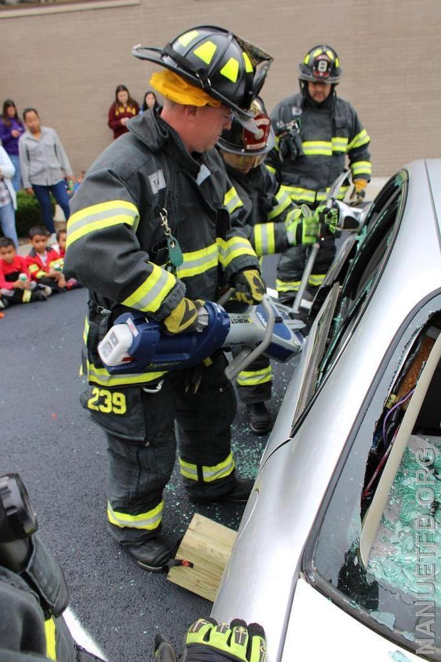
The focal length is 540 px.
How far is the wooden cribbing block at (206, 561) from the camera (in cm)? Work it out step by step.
Endpoints: (217, 522), (189, 592)
Physical size: about 29.9 cm
Size in the image = sqrt((217 - 189)^2 + (592 - 522)^2) = 75 px
Distance = focal length * physical size / size in the image = 540 * 29.9 / 75 = 215.3 cm
